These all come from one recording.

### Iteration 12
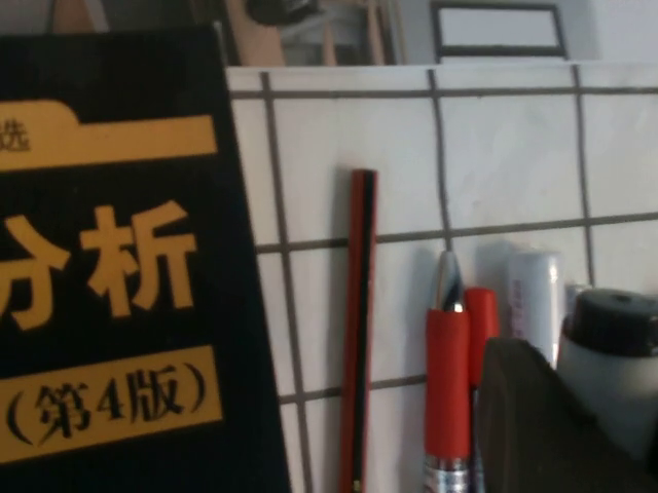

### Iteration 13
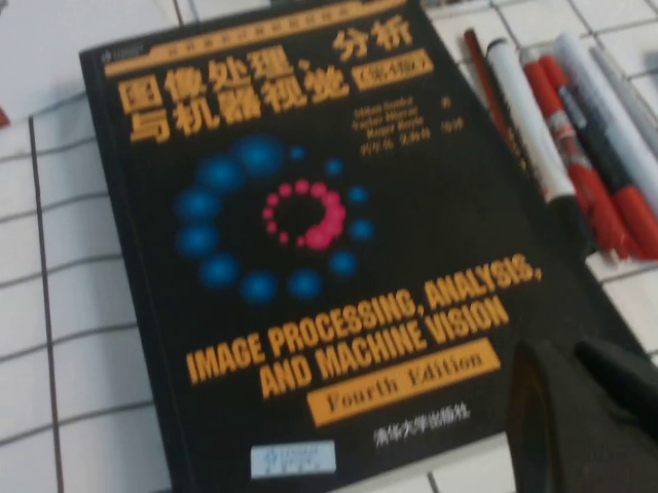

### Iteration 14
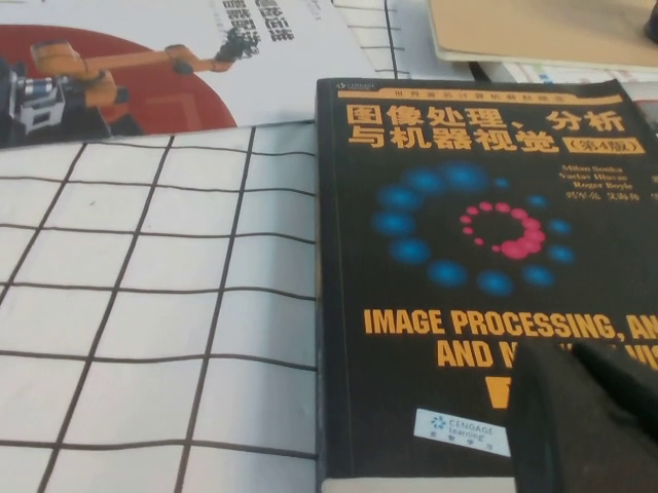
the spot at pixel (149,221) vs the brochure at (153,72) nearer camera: the spot at pixel (149,221)
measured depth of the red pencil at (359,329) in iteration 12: 156 mm
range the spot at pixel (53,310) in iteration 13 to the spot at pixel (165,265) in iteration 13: 65 mm
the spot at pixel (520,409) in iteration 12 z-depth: 87 mm
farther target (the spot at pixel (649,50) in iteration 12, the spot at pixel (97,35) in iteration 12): the spot at pixel (649,50) in iteration 12
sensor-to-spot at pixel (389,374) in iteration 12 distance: 162 mm
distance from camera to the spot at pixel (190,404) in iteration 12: 113 mm
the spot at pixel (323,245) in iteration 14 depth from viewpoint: 270 mm
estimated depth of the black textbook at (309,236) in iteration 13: 274 mm
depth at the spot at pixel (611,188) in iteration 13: 313 mm
